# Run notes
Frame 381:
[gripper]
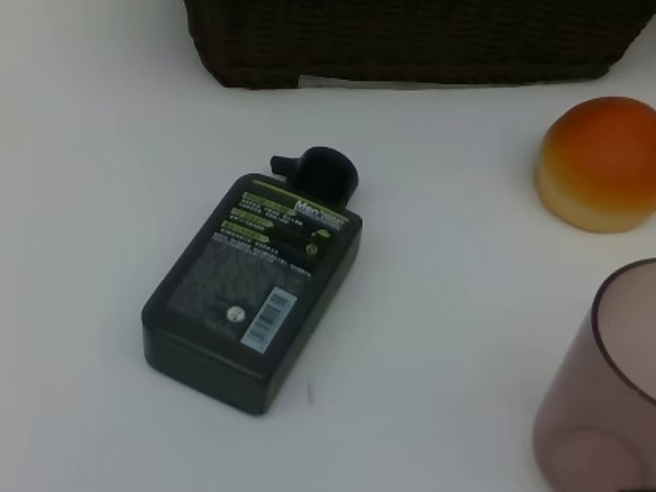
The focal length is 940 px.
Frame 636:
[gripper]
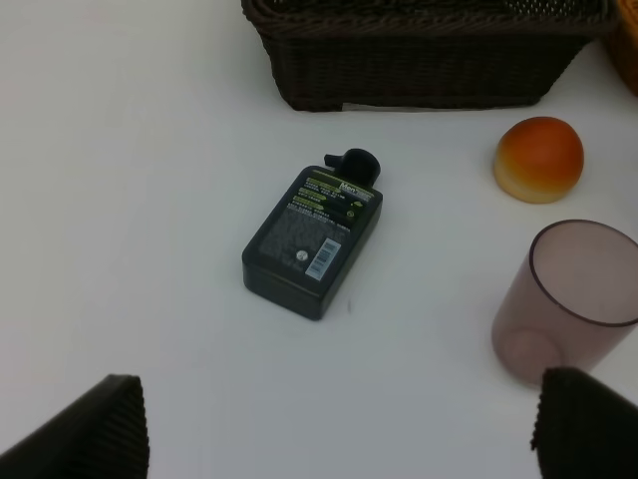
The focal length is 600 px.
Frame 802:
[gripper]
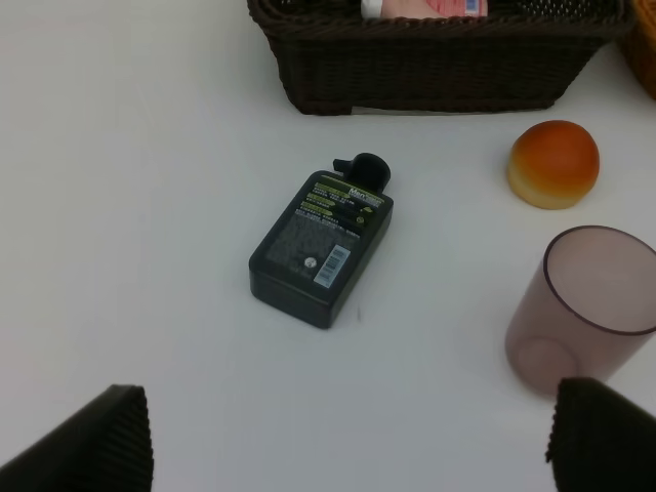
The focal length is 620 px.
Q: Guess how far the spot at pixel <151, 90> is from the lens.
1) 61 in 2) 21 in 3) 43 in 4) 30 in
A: 2) 21 in
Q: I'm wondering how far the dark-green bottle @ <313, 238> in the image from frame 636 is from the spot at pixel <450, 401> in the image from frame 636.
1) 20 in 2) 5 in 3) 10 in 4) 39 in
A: 2) 5 in
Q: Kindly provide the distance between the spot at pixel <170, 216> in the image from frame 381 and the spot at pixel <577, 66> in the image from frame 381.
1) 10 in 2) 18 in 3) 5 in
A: 1) 10 in
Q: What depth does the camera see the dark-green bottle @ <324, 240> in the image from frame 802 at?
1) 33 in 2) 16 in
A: 2) 16 in
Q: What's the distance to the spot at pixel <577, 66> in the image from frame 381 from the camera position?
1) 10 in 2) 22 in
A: 2) 22 in
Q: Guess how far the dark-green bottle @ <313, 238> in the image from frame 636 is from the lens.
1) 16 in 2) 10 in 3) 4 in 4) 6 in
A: 1) 16 in
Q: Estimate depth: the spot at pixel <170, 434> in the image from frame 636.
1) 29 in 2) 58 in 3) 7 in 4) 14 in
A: 4) 14 in
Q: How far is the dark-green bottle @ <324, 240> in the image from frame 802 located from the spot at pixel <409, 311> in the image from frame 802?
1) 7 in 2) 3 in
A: 2) 3 in
